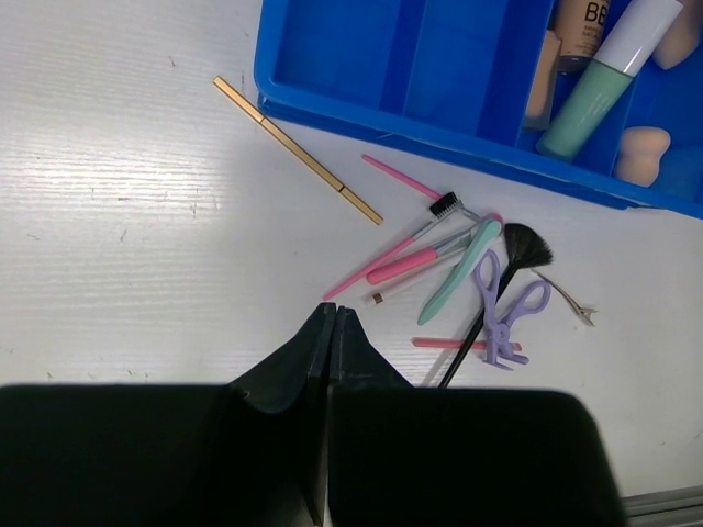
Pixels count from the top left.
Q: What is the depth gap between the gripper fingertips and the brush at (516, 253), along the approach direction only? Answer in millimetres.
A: 163 millimetres
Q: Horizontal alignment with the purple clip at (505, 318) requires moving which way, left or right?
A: right
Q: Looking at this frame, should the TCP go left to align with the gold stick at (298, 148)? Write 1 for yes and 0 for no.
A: 1
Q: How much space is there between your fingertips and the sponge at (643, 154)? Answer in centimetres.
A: 33.5 centimetres
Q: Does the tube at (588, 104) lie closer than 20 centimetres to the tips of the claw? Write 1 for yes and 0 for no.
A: 0
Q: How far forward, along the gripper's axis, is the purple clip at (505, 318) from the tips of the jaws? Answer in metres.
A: 0.122 metres
